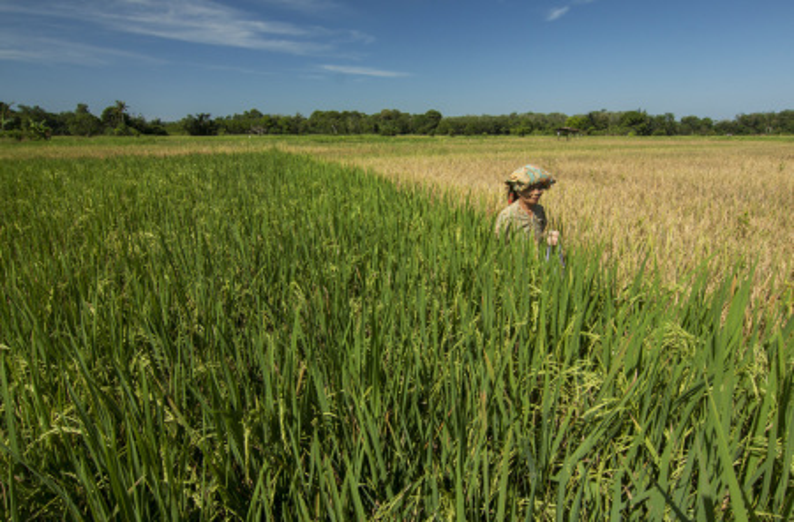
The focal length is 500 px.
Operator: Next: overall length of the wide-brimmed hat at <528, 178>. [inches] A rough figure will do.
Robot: Physically, the wide-brimmed hat at <528, 178> is about 12 in in length.
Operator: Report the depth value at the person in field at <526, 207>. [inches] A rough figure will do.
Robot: Measured from the camera, the person in field at <526, 207> is 130 in away.
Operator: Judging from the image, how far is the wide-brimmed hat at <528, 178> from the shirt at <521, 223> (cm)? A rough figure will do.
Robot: Taking depth into account, the wide-brimmed hat at <528, 178> and the shirt at <521, 223> are 29 cm apart.
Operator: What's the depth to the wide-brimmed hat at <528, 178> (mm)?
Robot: The distance between the lens and the wide-brimmed hat at <528, 178> is 3198 mm.
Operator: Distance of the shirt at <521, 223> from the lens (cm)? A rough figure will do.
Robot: The distance between the lens and the shirt at <521, 223> is 322 cm.
